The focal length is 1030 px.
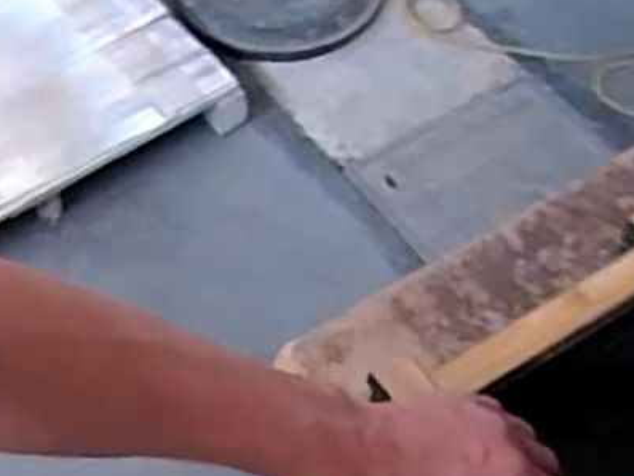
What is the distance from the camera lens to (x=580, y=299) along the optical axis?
2.199 ft

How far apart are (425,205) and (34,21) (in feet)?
2.983

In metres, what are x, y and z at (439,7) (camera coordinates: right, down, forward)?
(0.262, -0.504, 2.315)

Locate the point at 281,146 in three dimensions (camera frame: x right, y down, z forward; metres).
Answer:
(-0.071, -0.177, 1.998)

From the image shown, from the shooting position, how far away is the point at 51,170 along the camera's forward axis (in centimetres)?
190.1

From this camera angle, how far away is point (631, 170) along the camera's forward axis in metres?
0.987

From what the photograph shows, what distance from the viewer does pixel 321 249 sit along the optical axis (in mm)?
1903

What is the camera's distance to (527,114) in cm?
206.3

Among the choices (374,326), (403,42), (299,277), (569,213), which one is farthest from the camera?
(403,42)

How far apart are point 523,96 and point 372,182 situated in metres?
0.368

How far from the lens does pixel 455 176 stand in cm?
195.9

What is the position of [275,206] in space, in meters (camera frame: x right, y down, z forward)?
(-0.080, -0.059, 1.938)

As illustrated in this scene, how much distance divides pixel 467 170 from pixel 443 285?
1090 mm

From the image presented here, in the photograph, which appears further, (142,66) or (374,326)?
(142,66)

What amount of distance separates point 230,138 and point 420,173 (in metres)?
0.366

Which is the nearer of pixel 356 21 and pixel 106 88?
pixel 106 88

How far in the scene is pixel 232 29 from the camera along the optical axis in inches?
85.17

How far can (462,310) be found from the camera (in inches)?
35.03

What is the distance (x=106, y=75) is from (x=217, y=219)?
1.199ft

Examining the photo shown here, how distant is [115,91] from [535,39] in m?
0.934

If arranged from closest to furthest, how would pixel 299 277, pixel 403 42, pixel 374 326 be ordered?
1. pixel 374 326
2. pixel 299 277
3. pixel 403 42

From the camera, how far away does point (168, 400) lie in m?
0.462
